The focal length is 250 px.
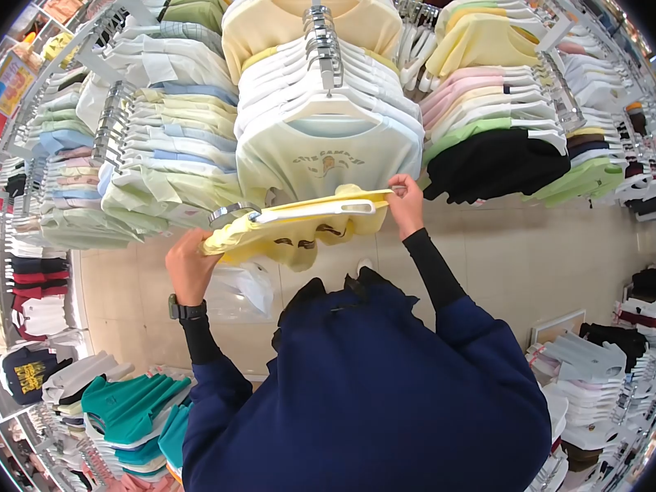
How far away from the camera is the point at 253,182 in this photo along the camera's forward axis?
65.9cm

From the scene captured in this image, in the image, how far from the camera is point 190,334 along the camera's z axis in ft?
1.204

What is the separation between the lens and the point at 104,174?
0.459 meters

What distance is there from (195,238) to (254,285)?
0.485 feet

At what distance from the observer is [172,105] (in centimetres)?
46.1

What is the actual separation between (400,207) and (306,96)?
26.0 centimetres

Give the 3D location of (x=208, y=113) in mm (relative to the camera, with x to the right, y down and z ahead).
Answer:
(-292, -329, 506)

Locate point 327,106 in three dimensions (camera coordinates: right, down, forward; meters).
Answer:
(0.001, -0.245, 0.393)

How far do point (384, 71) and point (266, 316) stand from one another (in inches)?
23.96

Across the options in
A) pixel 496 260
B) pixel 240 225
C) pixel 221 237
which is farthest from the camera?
pixel 496 260

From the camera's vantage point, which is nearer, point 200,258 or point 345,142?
point 200,258

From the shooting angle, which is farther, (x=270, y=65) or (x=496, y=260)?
(x=496, y=260)

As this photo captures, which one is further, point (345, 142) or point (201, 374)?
point (345, 142)

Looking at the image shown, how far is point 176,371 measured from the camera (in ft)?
3.765

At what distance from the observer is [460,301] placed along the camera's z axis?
40.9cm

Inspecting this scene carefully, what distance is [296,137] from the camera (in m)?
0.499

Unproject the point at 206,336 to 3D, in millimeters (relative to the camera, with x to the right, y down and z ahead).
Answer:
(-212, 156, 381)

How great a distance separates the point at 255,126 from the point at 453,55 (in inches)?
19.56

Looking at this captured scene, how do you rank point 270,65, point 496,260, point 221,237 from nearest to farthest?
1. point 221,237
2. point 270,65
3. point 496,260

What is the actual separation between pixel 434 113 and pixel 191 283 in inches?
27.94

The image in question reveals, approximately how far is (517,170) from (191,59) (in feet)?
2.988

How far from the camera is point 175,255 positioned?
0.330m

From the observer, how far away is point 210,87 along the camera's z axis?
1.675 feet
